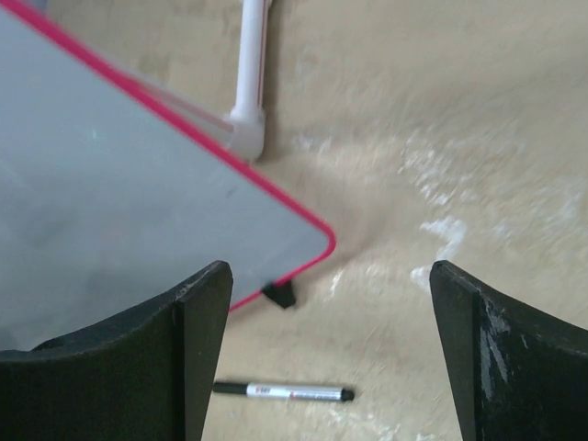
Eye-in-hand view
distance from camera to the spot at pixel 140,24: 0.573 metres
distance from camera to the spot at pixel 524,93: 0.268 metres
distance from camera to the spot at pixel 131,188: 0.244 metres
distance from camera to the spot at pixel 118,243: 0.281 metres
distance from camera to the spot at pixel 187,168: 0.237 metres
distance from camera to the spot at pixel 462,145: 0.288 metres
